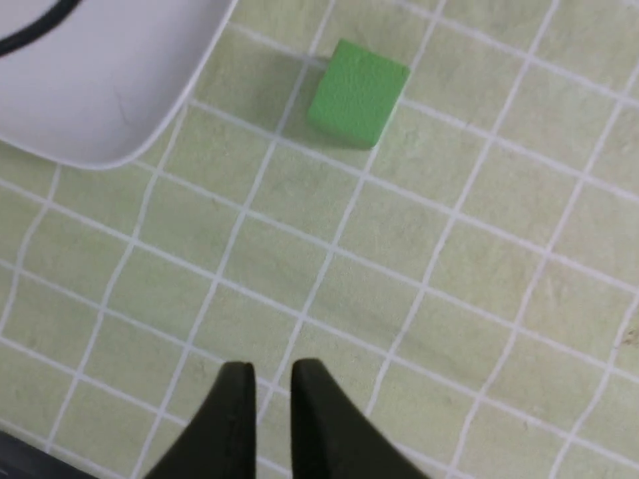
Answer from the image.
(1) In the real world, how wide is the green cube? Use a full sentence.
Solution: The breadth of the green cube is about 3.2 cm.
(2) how far away is the green cube from the camera in this shot
Use a full sentence.
Solution: From the lens, the green cube is about 25.3 cm away.
